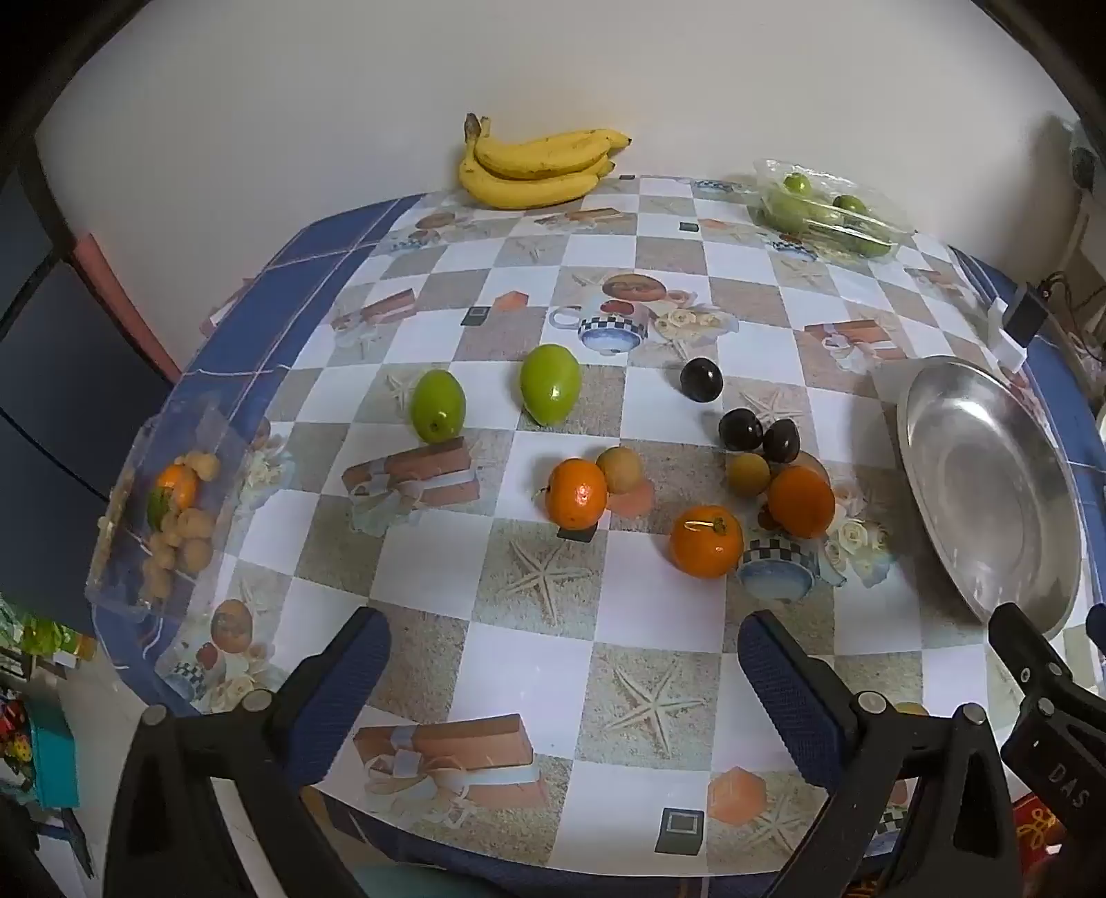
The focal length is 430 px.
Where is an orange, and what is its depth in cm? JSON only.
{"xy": [708, 541], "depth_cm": 19.2}
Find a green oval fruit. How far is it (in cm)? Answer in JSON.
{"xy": [439, 397], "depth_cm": 25.4}
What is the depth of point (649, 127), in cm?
39.7
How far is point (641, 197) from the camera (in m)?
0.42
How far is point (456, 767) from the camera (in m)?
0.17
